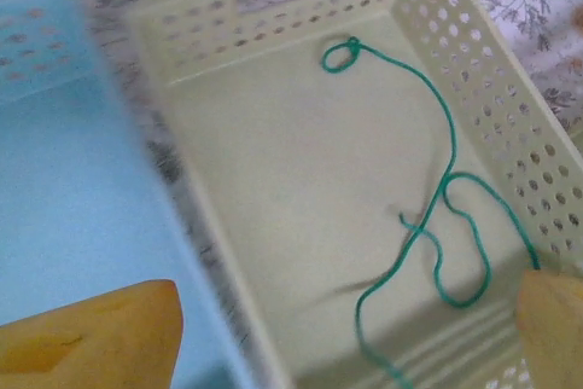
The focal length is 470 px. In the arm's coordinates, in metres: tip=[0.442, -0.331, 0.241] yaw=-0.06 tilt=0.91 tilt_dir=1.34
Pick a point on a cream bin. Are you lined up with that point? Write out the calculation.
Cream bin: at (481, 61)
Going straight down, the gripper lands at: (271, 333)
Error right in the picture: about 0.127 m
Error up in the picture: about 0.166 m
Picture right, in the arm's axes = (cos(yaw), sin(yaw)) = (cos(-0.06), sin(-0.06)) = (0.998, -0.060)
Picture up, in the arm's axes = (-sin(yaw), cos(yaw)) = (0.060, 0.998)
Move = error right * picture right + error up * picture up = 0.127 * (0.998, -0.060) + 0.166 * (0.060, 0.998) = (0.137, 0.158) m
New position = tip + move = (0.442, -0.331) + (0.137, 0.158) = (0.579, -0.173) m
Distance to move = sqrt(0.137^2 + 0.158^2) = 0.209 m
Lined up (within 0.02 m)? 0.209 >= 0.02, so no
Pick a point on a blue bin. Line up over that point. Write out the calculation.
Blue bin: at (34, 198)
Going straight down, the gripper lands at: (271, 333)
Error right in the picture: about -0.148 m
Error up in the picture: about 0.074 m
Picture right, in the arm's axes = (cos(yaw), sin(yaw)) = (cos(-0.06), sin(-0.06)) = (0.998, -0.060)
Picture up, in the arm's axes = (-sin(yaw), cos(yaw)) = (0.060, 0.998)
Move = error right * picture right + error up * picture up = -0.148 * (0.998, -0.060) + 0.074 * (0.060, 0.998) = (-0.143, 0.083) m
New position = tip + move = (0.442, -0.331) + (-0.143, 0.083) = (0.299, -0.248) m
Distance to move = sqrt((-0.143)^2 + 0.083^2) = 0.165 m
Lined up before the move (within 0.02 m)? 0.165 >= 0.02, so no
